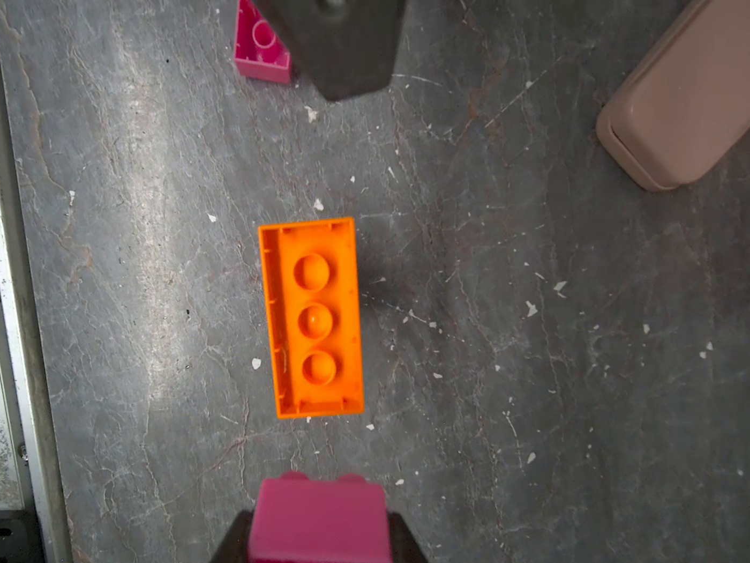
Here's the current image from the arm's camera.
[request] In this image, is the orange brick narrower than 0.016 meters? Answer in JSON.
[reply] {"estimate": false}
[request] The orange brick is how far from the camera (m)? Answer in JSON.
[reply] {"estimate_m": 0.122}
[request] What is the true 3D distance from the red block at <320, 557> to the orange brick at <309, 258> (m)? Answer in JSON.
[reply] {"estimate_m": 0.081}
